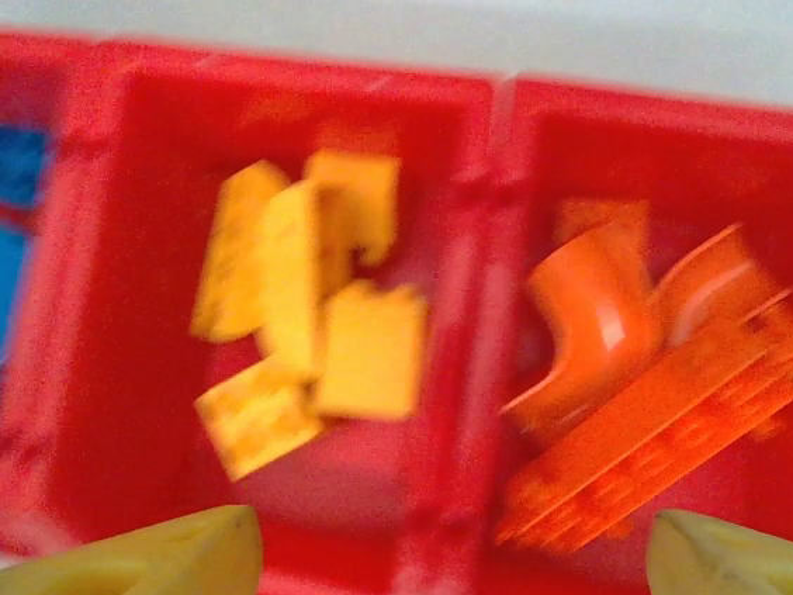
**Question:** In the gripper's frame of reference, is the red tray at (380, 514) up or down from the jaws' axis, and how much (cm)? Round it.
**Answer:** 9 cm down.

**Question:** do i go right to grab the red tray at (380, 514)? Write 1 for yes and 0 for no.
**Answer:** 0

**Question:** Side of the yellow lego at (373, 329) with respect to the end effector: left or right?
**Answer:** Left.

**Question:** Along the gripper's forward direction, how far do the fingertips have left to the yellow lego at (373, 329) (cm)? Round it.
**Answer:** About 9 cm.

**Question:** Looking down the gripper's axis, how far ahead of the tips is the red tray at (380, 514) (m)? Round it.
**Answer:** About 0.10 m.

